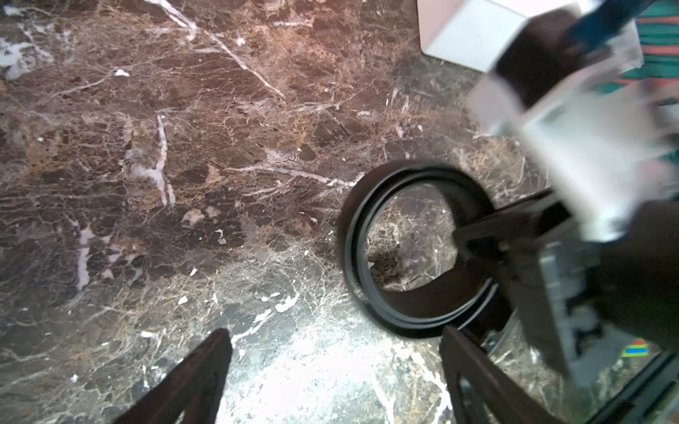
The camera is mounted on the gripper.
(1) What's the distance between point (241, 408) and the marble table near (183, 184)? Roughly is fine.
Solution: 17 cm
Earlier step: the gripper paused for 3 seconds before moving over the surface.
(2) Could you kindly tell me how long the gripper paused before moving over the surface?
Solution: 3 seconds
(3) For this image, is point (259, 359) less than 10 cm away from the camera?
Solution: no
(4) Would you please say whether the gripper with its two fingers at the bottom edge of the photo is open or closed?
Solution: The gripper is open, with its two fingers well apart.
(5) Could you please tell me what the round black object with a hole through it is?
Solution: It is a black ring that looks like a roll of tape.
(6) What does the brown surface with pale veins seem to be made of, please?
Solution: Marble or marble-look stone
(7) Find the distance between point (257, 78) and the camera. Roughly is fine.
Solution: 22 cm
